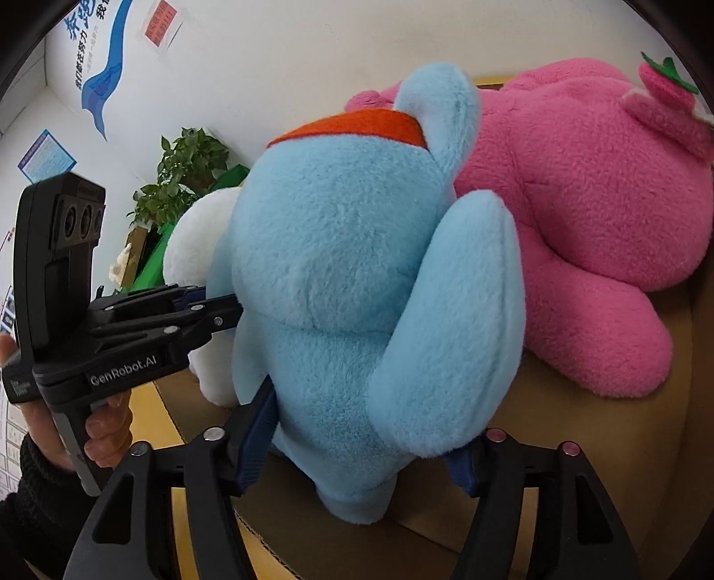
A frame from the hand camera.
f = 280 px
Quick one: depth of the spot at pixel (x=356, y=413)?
8.8 cm
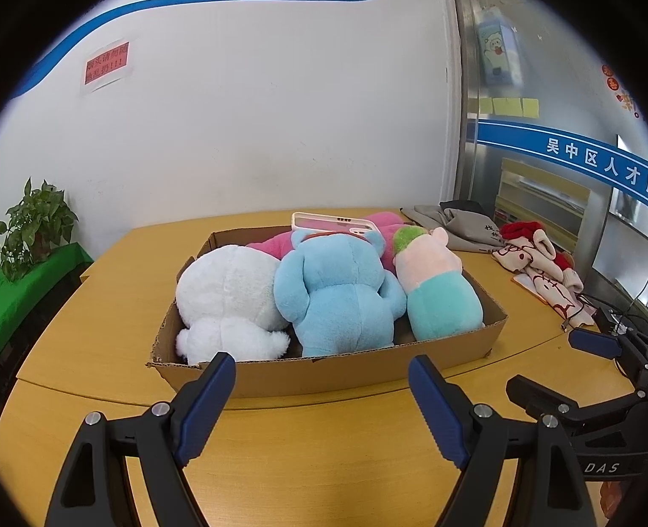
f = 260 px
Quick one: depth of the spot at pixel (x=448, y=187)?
103.2 cm
